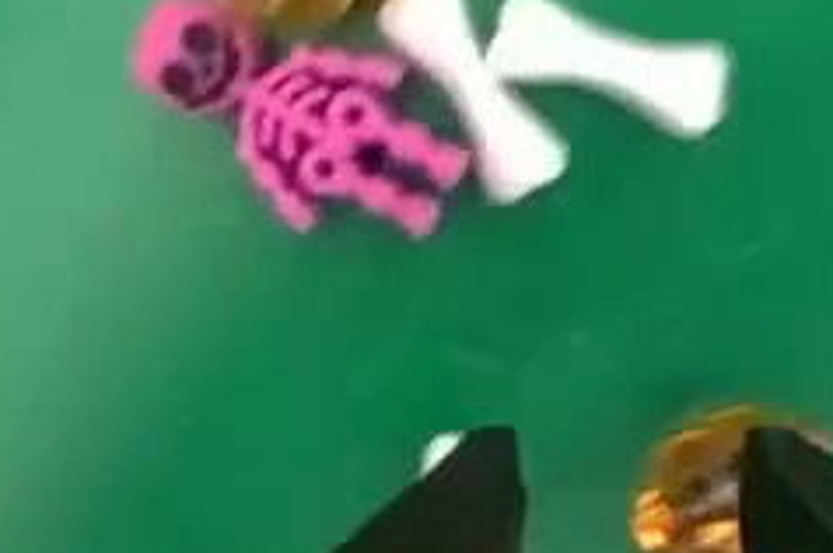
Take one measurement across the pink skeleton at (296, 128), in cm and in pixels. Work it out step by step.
Actual span: about 3.3 cm
Edges: (138, 78), (461, 180)
Apparent span = sqrt((461 - 138)^2 + (180 - 78)^2) = 339 px
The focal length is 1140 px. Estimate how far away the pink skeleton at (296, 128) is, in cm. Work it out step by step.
Distance = focal length * actual span / apparent span = 1140 * 3.3 / 339 = 11.1 cm
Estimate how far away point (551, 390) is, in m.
0.12
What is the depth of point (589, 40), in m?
0.11
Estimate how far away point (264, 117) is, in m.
0.11
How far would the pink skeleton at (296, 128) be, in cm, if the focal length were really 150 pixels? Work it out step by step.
Distance = focal length * actual span / apparent span = 150 * 3.3 / 339 = 1.5 cm
